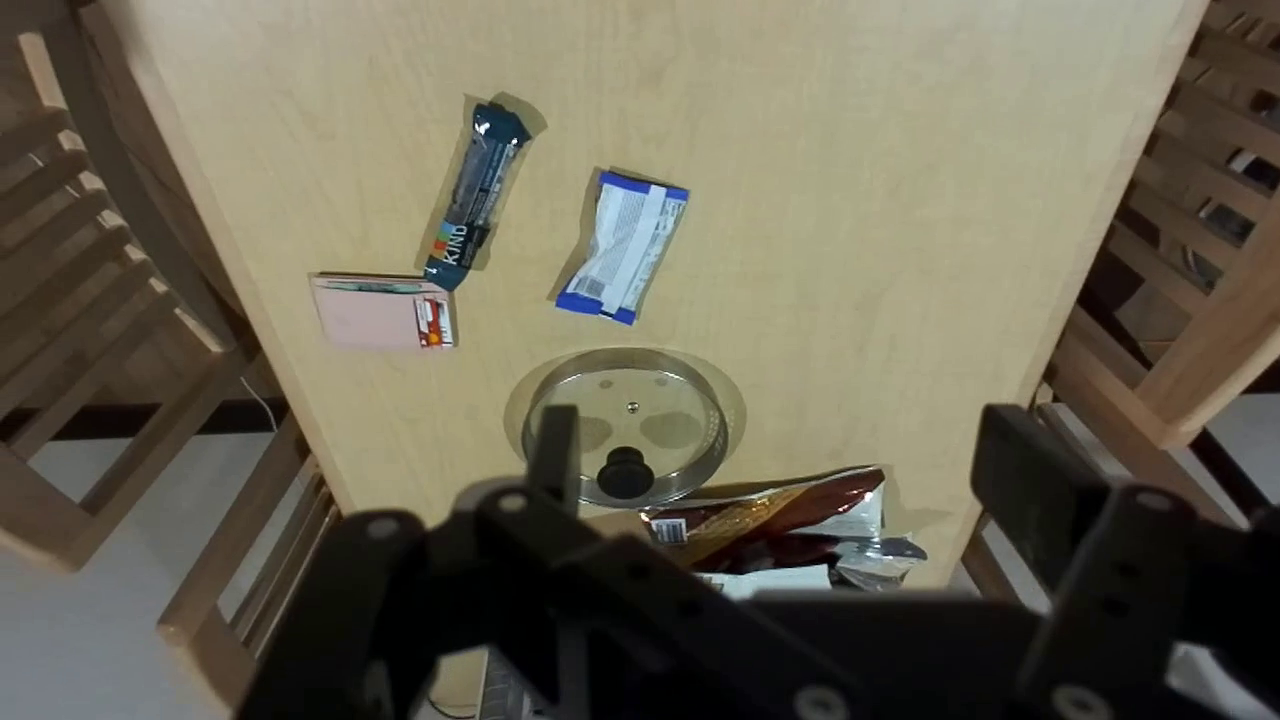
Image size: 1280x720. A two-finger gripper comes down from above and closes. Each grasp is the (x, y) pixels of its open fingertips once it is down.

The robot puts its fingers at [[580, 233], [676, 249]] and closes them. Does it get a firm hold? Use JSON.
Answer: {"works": true}

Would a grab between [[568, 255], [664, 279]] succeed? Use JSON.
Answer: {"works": true}

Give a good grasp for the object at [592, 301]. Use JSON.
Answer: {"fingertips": [[578, 238], [670, 265]]}

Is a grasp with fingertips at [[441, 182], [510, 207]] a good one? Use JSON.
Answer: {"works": true}

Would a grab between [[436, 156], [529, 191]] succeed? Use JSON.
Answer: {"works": true}

